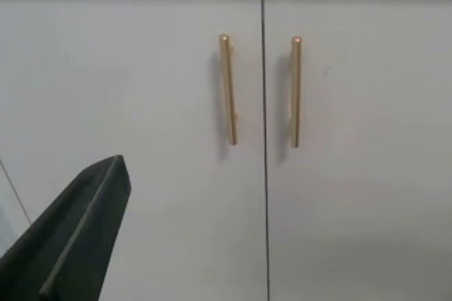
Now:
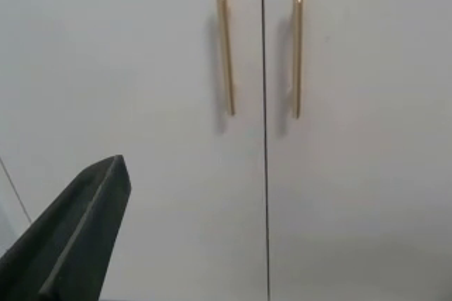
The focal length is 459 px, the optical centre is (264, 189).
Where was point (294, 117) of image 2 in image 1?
[293, 146]
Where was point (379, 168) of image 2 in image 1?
[375, 191]
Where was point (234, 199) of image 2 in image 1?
[235, 219]
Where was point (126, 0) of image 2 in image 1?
[132, 38]
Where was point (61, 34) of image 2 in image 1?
[70, 68]
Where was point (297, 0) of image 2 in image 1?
[296, 41]
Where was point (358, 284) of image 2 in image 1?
[355, 299]
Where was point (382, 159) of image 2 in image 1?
[377, 183]
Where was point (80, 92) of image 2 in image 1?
[89, 121]
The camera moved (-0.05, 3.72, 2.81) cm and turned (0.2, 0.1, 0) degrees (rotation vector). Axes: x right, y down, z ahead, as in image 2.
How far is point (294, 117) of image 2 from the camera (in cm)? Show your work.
Same point in image 1: (293, 146)
Lens distortion: small
With the camera's turn undone = (293, 146) rotated by (-0.2, -0.1, 0) degrees = (292, 148)
Disparity in y = 148 - 117 = 31 px
Pixels from centre = 148 - 189 = -41 px
Depth = (focal length × move down - pixels from centre × move ahead) / disparity = (459 × 3.72 - (-41) × 2.81) / 31 = (1707.48 - (-115.21)) / 31 = 1822.69 / 31 = 58.8 cm
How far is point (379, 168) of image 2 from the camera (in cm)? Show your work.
Same point in image 1: (375, 191)
Lens distortion: small
With the camera's turn undone = (375, 191) rotated by (-0.2, -0.1, 0) degrees = (374, 193)
Disparity in y = 193 - 168 = 25 px
Pixels from centre = 193 - 189 = 4 px
Depth = (focal length × move down - pixels from centre × move ahead) / disparity = (459 × 3.72 - 4 × 2.81) / 25 = (1707.48 - 11.24) / 25 = 1696.24 / 25 = 67.8 cm
